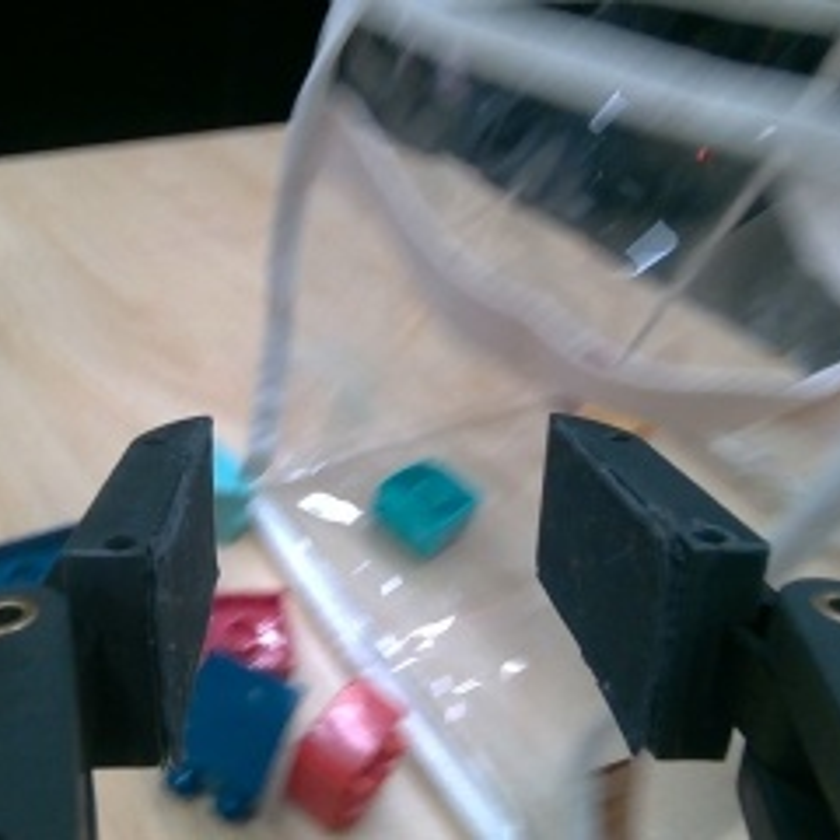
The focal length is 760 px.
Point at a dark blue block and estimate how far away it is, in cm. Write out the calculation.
Position in the image: (243, 701)
Edge pixels: (209, 789), (253, 674)
Apparent size = sqrt((253 - 209)**2 + (789 - 674)**2) = 123 px
True size ~ 3.4 cm
Distance from the camera = focal length * true size / apparent size = 760 * 3.4 / 123 = 21.0 cm
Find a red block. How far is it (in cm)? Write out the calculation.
Position in the image: (351, 747)
Edge pixels: (308, 729), (384, 780)
Apparent size = sqrt((384 - 308)**2 + (780 - 729)**2) = 92 px
True size ~ 2.6 cm
Distance from the camera = focal length * true size / apparent size = 760 * 2.6 / 92 = 21.5 cm
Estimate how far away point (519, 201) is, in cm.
20.9
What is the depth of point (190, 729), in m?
0.219
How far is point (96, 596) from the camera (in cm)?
6.9
